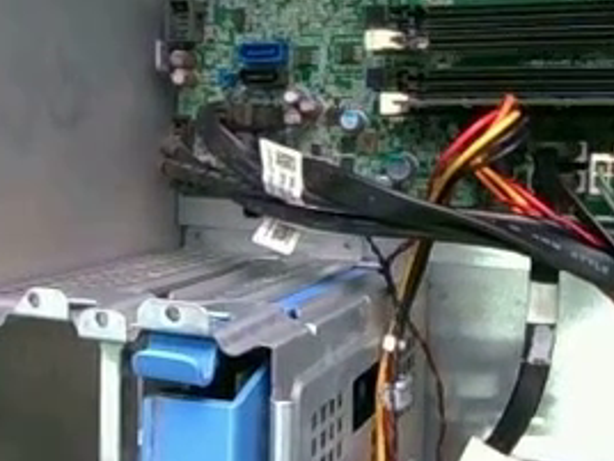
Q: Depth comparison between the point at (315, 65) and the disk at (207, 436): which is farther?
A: The point at (315, 65), it's more distant.
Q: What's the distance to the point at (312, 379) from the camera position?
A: The depth is 21.7 centimetres.
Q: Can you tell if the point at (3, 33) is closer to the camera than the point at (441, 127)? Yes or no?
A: yes
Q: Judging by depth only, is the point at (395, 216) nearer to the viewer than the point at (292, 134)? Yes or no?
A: yes
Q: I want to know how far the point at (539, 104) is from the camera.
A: Approximately 27.0 centimetres.
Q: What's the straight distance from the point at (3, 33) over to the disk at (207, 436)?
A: My estimate is 13.0 centimetres.
